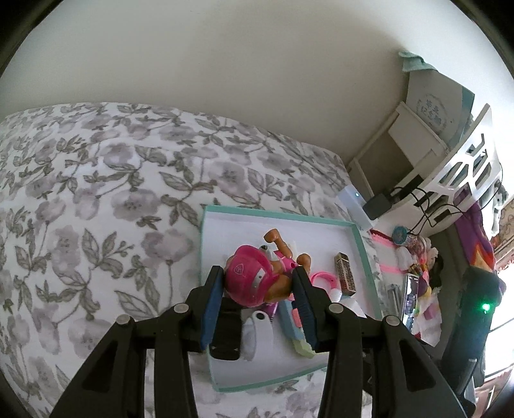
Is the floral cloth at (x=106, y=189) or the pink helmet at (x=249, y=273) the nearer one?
The pink helmet

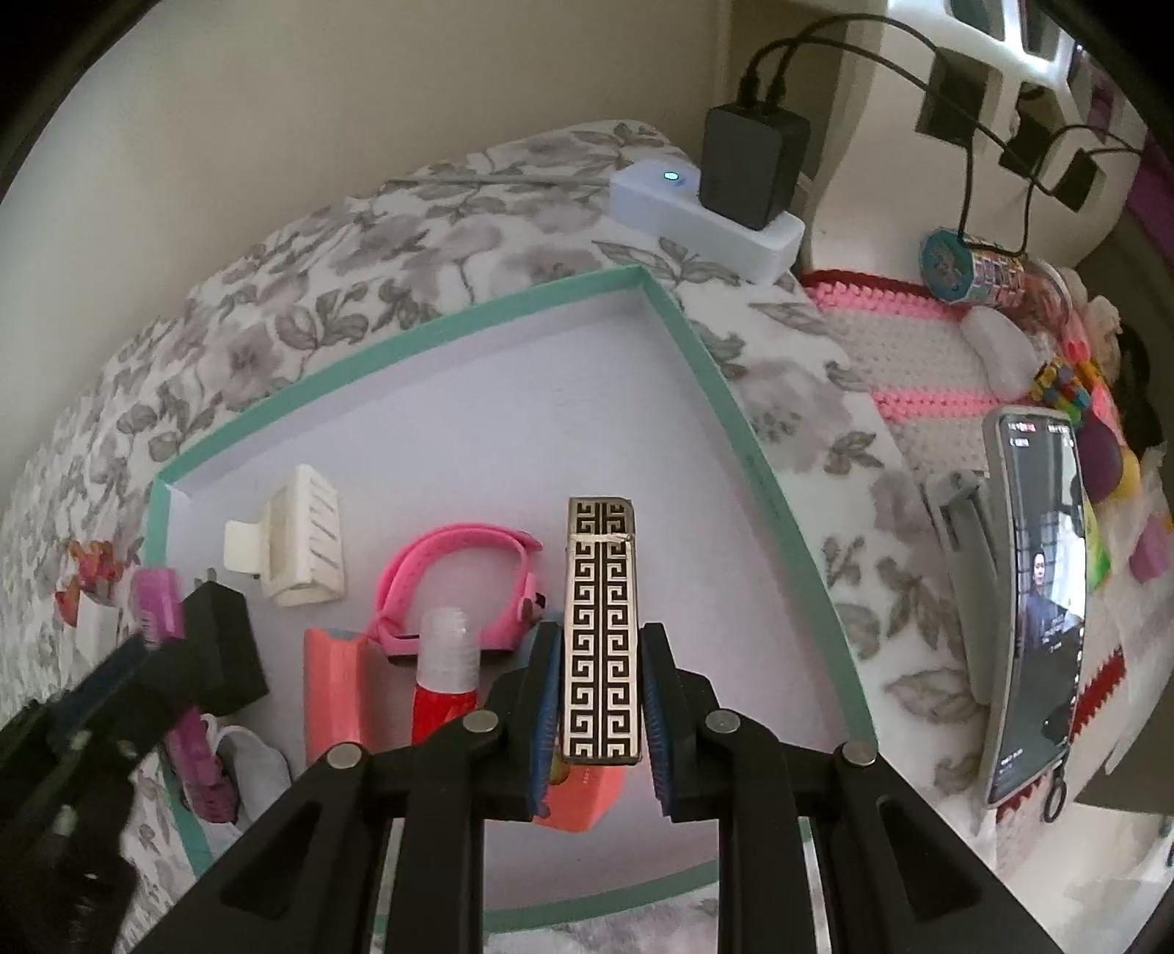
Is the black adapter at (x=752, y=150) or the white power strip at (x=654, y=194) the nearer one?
The black adapter

